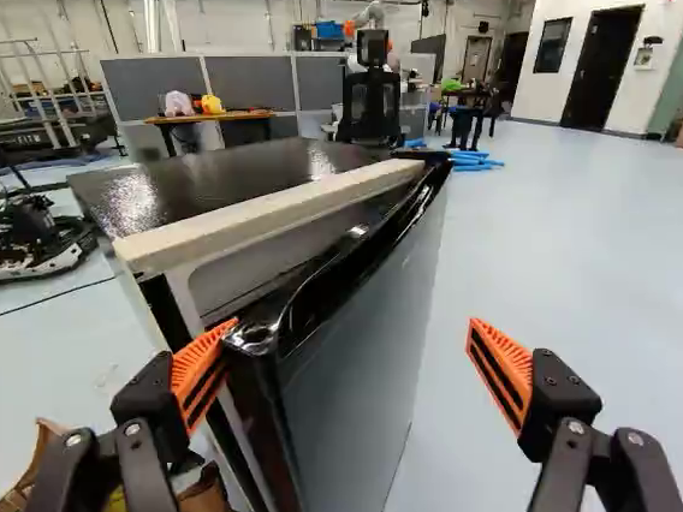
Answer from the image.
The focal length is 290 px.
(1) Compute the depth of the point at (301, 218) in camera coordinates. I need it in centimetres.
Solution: approx. 32.3 centimetres
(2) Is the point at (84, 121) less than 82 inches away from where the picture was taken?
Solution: no
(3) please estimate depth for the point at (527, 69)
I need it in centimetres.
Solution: approx. 648.4 centimetres
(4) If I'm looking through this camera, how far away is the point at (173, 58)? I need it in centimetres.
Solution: approx. 251.9 centimetres
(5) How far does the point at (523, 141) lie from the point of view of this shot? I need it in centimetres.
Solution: approx. 476.6 centimetres
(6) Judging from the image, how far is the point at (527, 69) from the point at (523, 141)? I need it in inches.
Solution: approx. 124.6 inches
